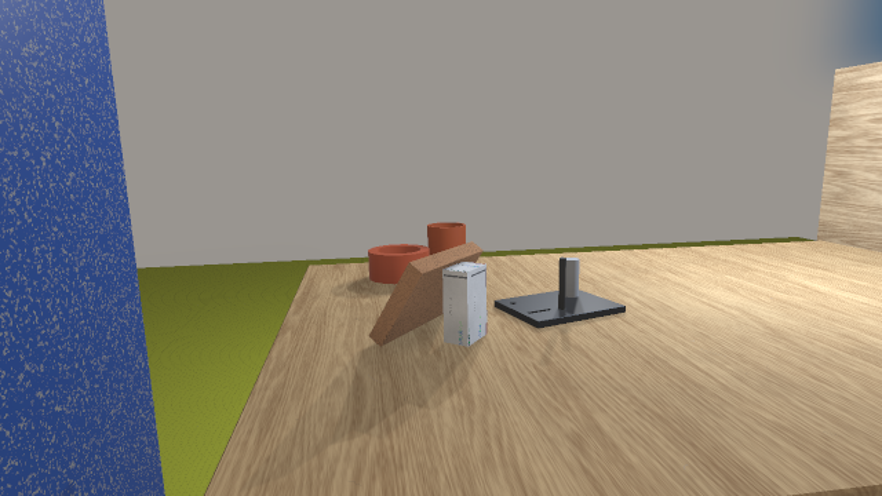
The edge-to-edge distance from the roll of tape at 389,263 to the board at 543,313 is 187 mm.
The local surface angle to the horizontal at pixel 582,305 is 1 deg.
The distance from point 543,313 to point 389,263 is 297 mm.
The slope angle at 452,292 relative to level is 90 deg.
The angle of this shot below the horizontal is 10 deg.
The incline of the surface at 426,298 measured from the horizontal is 57 deg.
